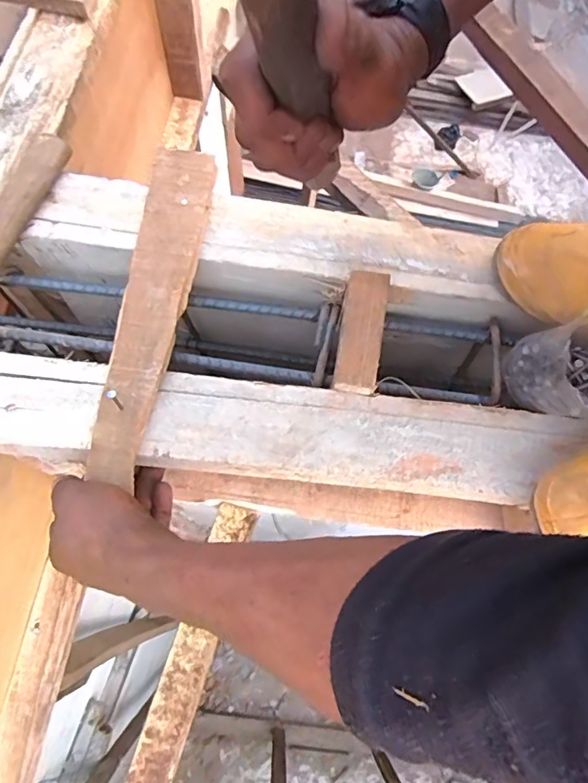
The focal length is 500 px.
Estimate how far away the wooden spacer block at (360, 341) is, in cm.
41.0
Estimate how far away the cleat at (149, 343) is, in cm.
40.6
